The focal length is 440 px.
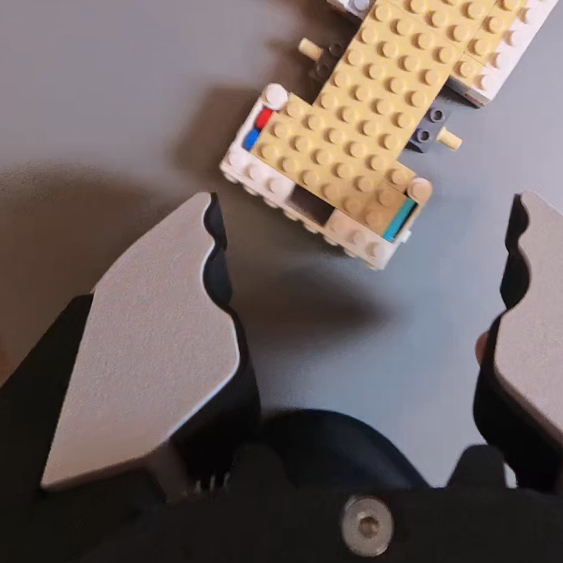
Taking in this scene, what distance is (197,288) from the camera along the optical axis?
0.094 metres

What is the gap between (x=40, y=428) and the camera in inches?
2.96

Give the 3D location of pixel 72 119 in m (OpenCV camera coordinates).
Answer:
(-0.077, -0.063, 0.177)

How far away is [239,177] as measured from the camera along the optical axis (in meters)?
0.148

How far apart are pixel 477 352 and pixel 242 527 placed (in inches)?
5.22

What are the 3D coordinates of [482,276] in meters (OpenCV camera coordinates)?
(0.077, -0.003, 0.157)

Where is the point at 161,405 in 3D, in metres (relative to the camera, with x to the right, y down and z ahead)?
(-0.017, 0.018, 0.075)

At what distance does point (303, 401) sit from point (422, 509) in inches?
5.32

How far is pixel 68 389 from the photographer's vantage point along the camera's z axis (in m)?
0.080

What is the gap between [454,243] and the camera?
0.513 ft

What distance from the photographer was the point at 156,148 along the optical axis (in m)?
0.173

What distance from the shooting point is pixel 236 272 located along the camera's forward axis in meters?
0.179

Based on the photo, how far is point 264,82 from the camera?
0.157 meters

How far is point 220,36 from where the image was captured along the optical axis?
0.156 metres
